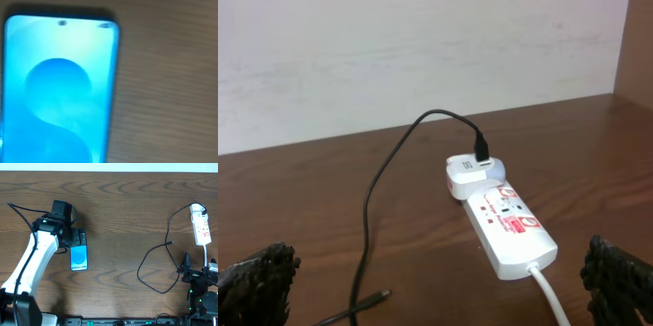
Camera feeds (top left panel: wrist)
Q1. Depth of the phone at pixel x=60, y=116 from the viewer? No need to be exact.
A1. Approx. 19 centimetres.

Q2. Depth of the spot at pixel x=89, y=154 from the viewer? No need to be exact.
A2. Approx. 20 centimetres.

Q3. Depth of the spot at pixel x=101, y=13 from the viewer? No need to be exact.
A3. Approx. 20 centimetres.

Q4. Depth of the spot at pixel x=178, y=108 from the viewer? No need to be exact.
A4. Approx. 23 centimetres.

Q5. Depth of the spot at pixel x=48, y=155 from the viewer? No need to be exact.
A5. Approx. 20 centimetres.

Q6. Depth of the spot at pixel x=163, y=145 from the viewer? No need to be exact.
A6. Approx. 23 centimetres.

